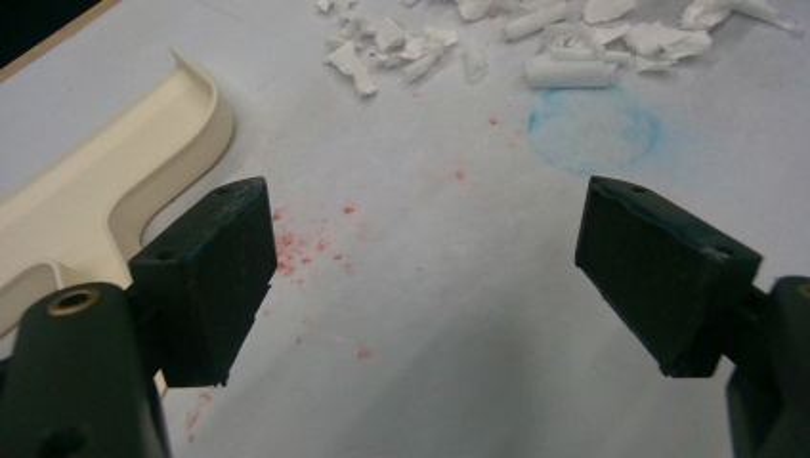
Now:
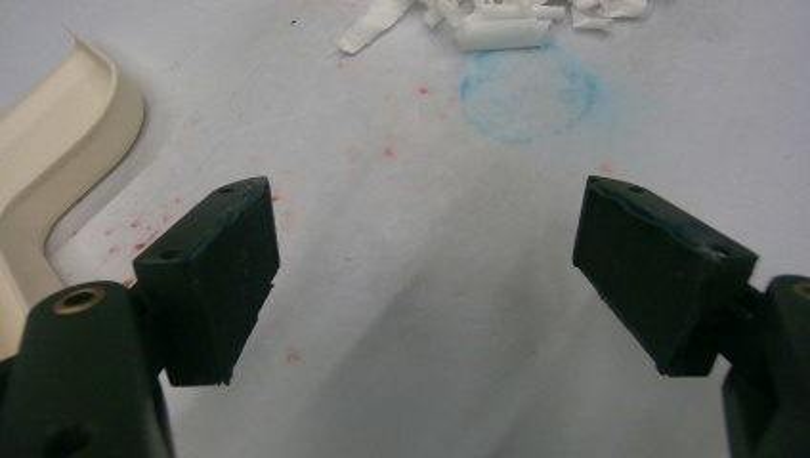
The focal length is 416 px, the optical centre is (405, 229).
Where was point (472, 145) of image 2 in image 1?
[539, 174]
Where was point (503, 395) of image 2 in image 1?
[565, 405]
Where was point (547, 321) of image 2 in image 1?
[609, 339]
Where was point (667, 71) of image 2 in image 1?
[730, 116]
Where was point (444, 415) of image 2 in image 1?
[507, 418]
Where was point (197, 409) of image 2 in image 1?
[273, 394]
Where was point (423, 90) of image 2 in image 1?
[492, 121]
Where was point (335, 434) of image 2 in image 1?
[402, 427]
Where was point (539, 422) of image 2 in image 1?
[600, 433]
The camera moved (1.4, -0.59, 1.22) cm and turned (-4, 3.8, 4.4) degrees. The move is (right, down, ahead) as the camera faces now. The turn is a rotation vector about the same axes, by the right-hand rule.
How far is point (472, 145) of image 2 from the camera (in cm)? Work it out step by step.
In image 1: (539, 174)
Lens distortion: small
With the camera's turn undone = (539, 174) rotated by (4, -3.8, -4.4) degrees = (505, 136)
Disparity in x = 505 - 472 = 33 px
Pixels from centre = 505 - 405 = 100 px
Depth = (focal length × move right - pixels from centre × move ahead) / disparity = (416 × 1.4 - 100 × 1.22) / 33 = (582.4 - 122) / 33 = 460.4 / 33 = 14.0 cm
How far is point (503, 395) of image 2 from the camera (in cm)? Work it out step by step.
In image 1: (565, 405)
Lens distortion: small
With the camera's turn undone = (565, 405) rotated by (4, -3.8, -4.4) degrees = (542, 357)
Disparity in x = 542 - 503 = 39 px
Pixels from centre = 542 - 405 = 137 px
Depth = (focal length × move right - pixels from centre × move ahead) / disparity = (416 × 1.4 - 137 × 1.22) / 39 = (582.4 - 167.14) / 39 = 415.26 / 39 = 10.6 cm
